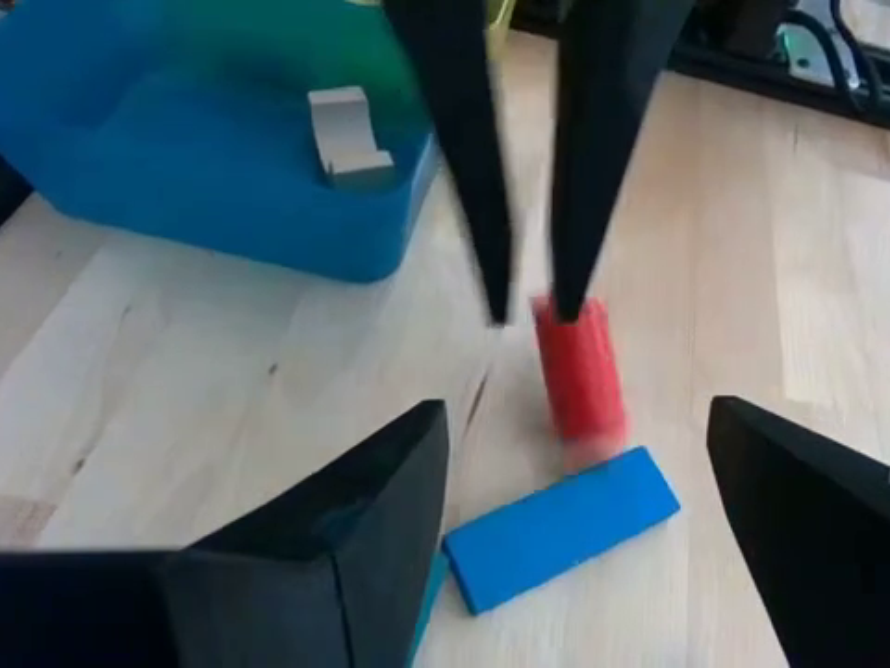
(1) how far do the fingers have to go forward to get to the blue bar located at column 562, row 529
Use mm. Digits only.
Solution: 92
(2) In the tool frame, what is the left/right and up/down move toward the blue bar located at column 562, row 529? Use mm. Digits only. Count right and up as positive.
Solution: (6, -93)
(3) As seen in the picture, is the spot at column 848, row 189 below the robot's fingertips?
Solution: no
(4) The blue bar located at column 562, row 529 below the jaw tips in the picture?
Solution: yes
